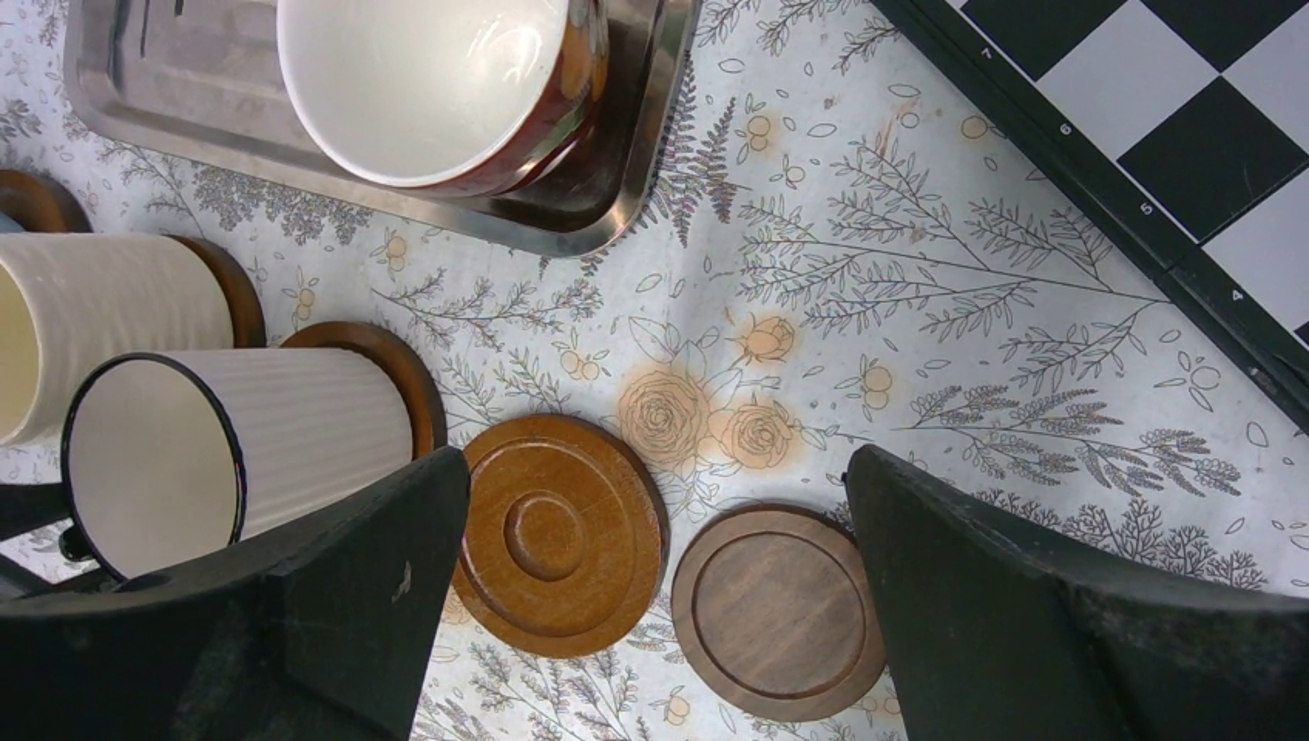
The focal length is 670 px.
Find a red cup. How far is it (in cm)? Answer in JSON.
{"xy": [448, 76], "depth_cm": 28.1}
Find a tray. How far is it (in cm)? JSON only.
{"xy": [170, 93], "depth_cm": 35.5}
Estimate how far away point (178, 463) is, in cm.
26.3
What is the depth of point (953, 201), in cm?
24.3
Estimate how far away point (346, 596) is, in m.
0.092
